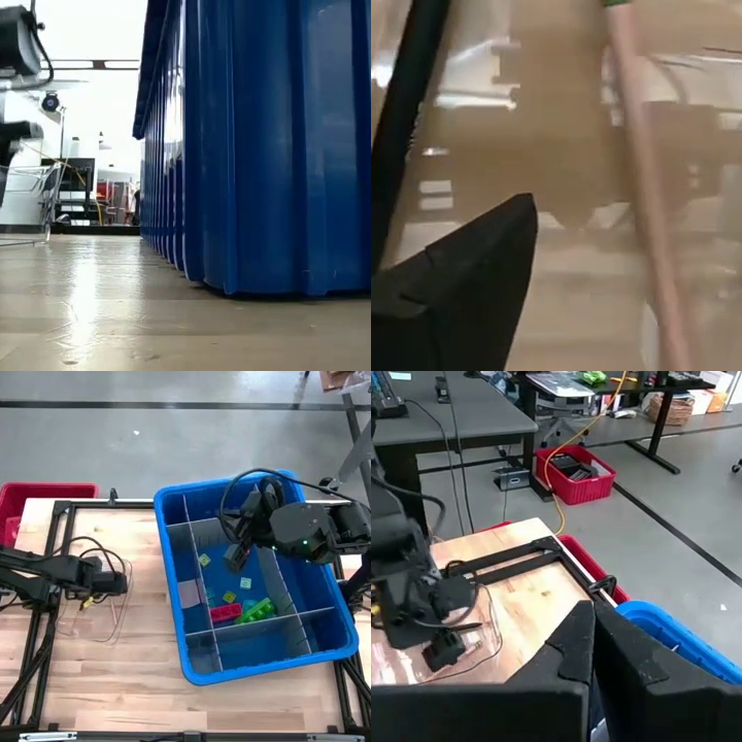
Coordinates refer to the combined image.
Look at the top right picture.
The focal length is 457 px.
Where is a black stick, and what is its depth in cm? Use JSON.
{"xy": [409, 101], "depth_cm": 13.4}
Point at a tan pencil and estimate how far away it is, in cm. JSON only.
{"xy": [648, 187], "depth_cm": 15.0}
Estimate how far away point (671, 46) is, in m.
0.147
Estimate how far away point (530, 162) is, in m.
0.145
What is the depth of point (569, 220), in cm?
15.0
